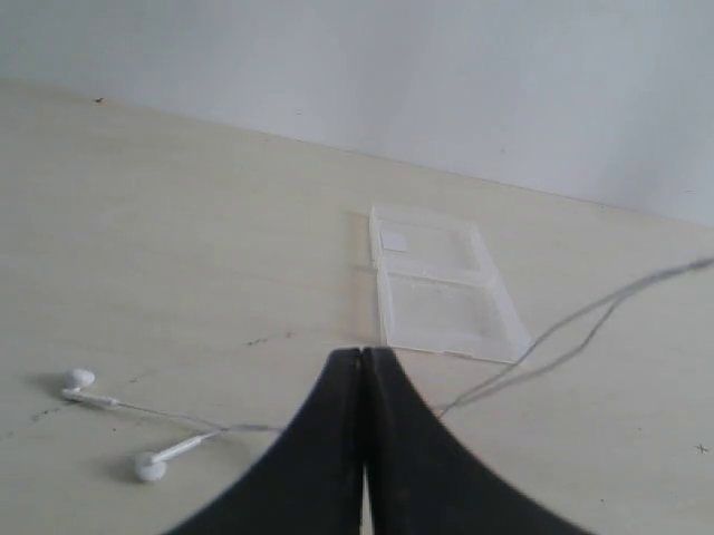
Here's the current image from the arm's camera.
Can you see the earbuds?
yes
Range to the case? Answer in a sentence. (Use "can't see it" if it's out of view.)
The depth of the case is 46.4cm.
